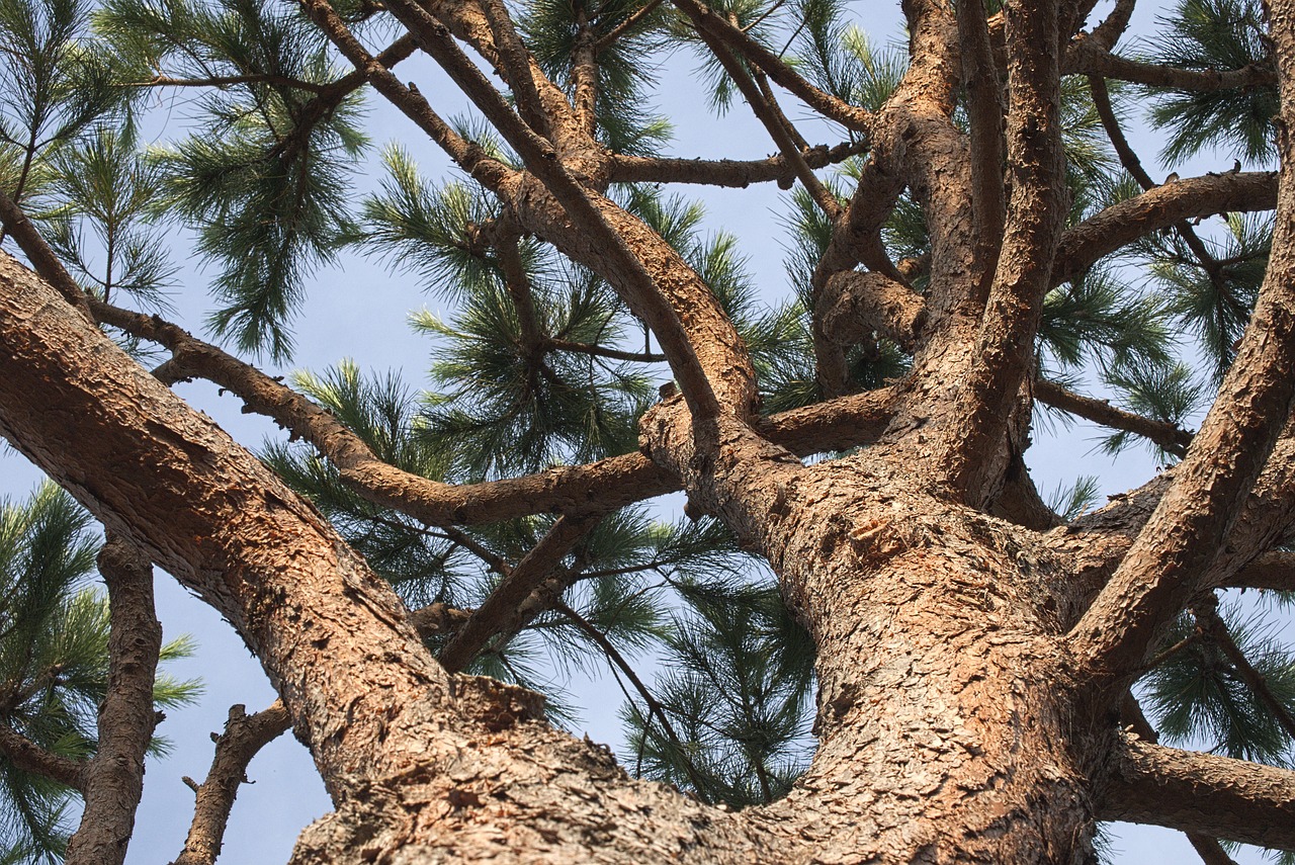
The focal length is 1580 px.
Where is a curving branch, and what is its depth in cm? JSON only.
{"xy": [482, 495], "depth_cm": 306.5}
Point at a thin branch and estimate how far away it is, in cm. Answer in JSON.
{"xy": [728, 167], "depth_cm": 380.3}
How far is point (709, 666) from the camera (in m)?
4.079
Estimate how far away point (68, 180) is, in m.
4.175
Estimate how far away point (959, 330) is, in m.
2.799
